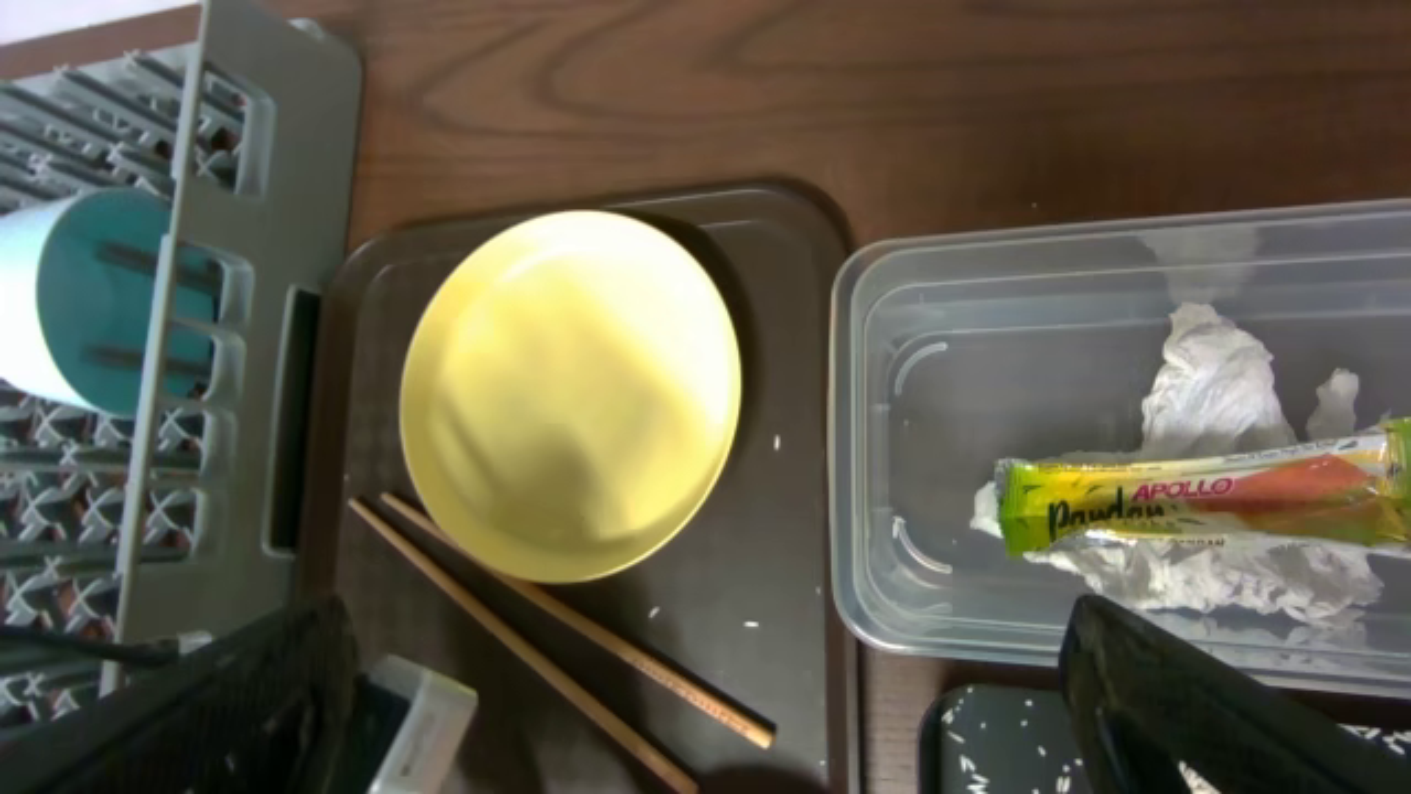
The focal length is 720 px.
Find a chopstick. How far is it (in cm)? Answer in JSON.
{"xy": [477, 609], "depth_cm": 36.9}
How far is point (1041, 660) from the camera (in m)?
0.290
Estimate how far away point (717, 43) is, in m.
0.386
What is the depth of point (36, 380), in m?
0.339
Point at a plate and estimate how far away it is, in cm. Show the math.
Location: (569, 376)
Edges: (569, 212), (569, 581)
Size in the image = 581 − 212 = 369 px
Actual size ≈ 18.7 cm
Depth = focal length × actual size / size in the image = 720 × 18.7 / 369 = 36.5 cm
